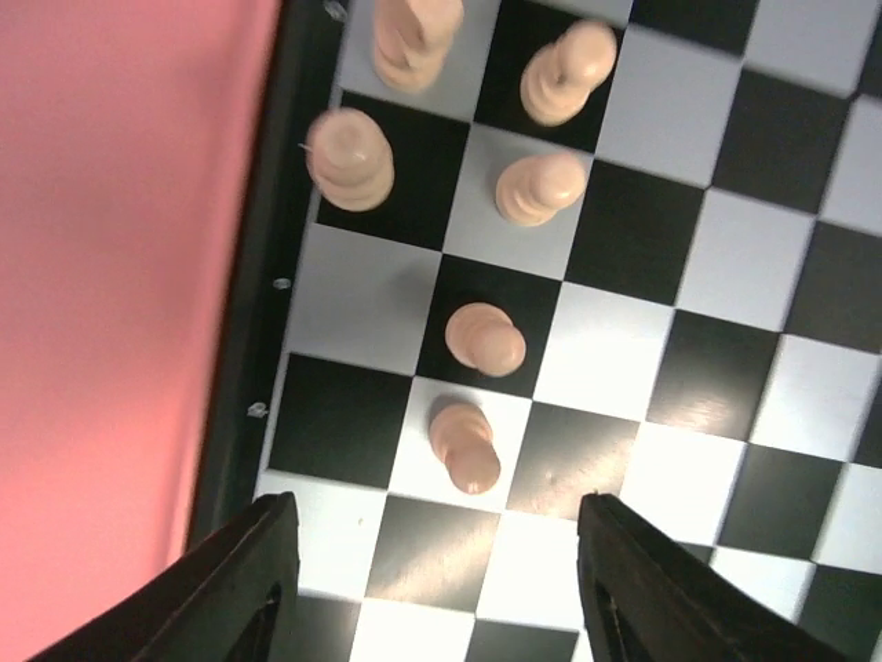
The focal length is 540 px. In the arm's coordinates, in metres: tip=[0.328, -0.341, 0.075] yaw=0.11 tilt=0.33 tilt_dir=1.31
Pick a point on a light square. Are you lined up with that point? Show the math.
Light square: pixel (604, 348)
Where the gripper would land: (418, 446)
Gap right in the picture ~ 0.048 m
Gap up in the picture ~ 0.025 m
Picture right, in the arm's axes = (cos(yaw), sin(yaw)) = (cos(0.11), sin(0.11)) = (0.994, 0.110)
Picture up, in the arm's axes = (-sin(yaw), cos(yaw)) = (-0.110, 0.994)
Move = gap right * picture right + gap up * picture up = 0.048 * (0.994, 0.110) + 0.025 * (-0.110, 0.994) = (0.045, 0.030) m
Goal = tip + move = (0.328, -0.341) + (0.045, 0.030) = (0.373, -0.311) m
Distance to move = sqrt(0.045**2 + 0.030**2) = 0.054 m
Lined up (within 0.02 m)? 0.054 >= 0.02, so no
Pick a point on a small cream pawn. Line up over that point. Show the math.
Small cream pawn: pixel (540, 185)
Where the gripper would land: (418, 446)
Gap right in the picture ~ 0.022 m
Gap up in the picture ~ 0.062 m
Picture right, in the arm's axes = (cos(yaw), sin(yaw)) = (cos(0.11), sin(0.11)) = (0.994, 0.110)
Picture up, in the arm's axes = (-sin(yaw), cos(yaw)) = (-0.110, 0.994)
Move = gap right * picture right + gap up * picture up = 0.022 * (0.994, 0.110) + 0.062 * (-0.110, 0.994) = (0.015, 0.064) m
Goal = tip + move = (0.328, -0.341) + (0.015, 0.064) = (0.343, -0.277) m
Distance to move = sqrt(0.015**2 + 0.064**2) = 0.066 m
Lined up before the move (within 0.02 m)? 0.066 >= 0.02, so no
